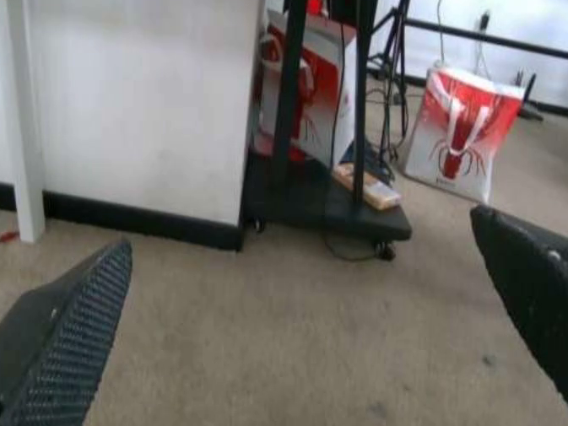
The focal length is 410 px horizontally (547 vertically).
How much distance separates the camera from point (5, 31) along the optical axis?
0.674 metres

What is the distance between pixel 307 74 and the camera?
1.012 meters

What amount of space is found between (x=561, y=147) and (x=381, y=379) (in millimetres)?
2109

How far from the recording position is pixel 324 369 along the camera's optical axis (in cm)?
72.3

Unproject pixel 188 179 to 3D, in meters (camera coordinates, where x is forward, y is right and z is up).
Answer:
(0.886, -0.208, 0.054)

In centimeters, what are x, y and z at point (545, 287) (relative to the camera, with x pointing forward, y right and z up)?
(9.0, 5.6, -1.2)

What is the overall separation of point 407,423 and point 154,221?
0.592m

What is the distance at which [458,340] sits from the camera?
33.60 inches

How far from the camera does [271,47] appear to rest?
1027 mm

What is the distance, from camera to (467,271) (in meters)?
1.074

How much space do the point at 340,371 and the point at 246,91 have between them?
1.443ft

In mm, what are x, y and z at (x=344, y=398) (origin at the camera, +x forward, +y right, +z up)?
(682, 99, -229)

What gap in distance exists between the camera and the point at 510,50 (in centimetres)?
283.5

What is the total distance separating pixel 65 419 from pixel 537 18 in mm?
3374

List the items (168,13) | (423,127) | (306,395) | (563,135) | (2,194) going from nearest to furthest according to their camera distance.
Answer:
(306,395), (168,13), (2,194), (423,127), (563,135)

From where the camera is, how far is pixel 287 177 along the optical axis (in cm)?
109.3

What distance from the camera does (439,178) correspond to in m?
1.448

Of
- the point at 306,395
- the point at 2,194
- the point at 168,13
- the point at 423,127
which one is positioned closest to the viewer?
the point at 306,395

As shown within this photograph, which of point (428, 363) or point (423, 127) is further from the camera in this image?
point (423, 127)

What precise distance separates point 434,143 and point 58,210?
115.8 centimetres

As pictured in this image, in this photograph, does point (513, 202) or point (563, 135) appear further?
point (563, 135)

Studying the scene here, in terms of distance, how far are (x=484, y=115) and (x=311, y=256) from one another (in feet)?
2.455

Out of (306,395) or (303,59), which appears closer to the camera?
(306,395)
